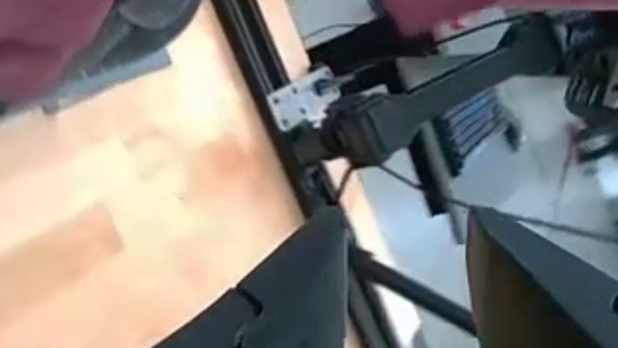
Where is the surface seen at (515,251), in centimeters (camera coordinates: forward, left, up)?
(8.7, -2.8, -1.0)

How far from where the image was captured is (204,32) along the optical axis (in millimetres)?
761

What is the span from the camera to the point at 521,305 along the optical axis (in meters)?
0.082

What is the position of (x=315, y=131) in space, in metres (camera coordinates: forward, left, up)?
(0.822, -0.010, 0.056)

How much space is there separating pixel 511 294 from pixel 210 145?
0.649m

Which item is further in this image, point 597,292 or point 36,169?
point 36,169

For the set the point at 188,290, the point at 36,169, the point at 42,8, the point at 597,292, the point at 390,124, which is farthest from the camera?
the point at 390,124

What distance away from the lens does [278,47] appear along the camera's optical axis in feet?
2.865

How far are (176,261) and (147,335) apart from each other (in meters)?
0.079

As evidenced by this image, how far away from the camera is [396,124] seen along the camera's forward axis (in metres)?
0.767

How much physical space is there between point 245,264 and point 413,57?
0.550 metres

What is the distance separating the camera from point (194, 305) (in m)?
0.639

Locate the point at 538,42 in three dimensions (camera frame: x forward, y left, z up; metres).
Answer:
(0.777, -0.292, 0.168)

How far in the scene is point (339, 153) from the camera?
32.05 inches

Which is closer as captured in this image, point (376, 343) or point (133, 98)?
point (133, 98)

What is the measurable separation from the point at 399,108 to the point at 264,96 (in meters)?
0.175

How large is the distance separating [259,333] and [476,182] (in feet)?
4.094

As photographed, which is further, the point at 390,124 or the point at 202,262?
the point at 390,124

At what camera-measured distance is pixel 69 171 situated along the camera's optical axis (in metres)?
0.553

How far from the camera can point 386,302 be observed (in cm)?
94.2

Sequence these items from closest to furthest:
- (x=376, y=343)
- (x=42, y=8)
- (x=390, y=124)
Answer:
(x=42, y=8) → (x=390, y=124) → (x=376, y=343)

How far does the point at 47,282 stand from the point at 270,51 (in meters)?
0.446

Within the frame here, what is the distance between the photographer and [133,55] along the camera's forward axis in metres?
0.435
